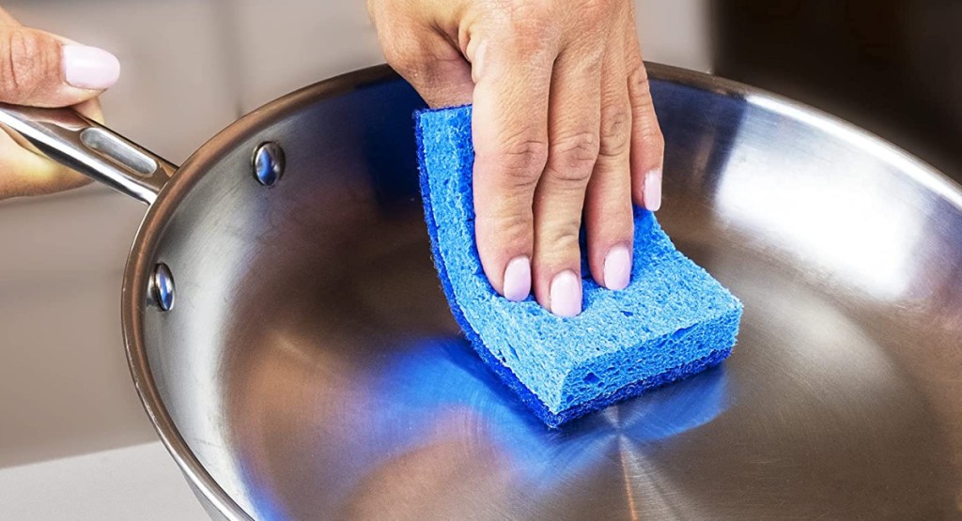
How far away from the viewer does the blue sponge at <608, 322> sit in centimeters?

48.0 cm.

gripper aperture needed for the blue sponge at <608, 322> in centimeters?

6.7 cm.

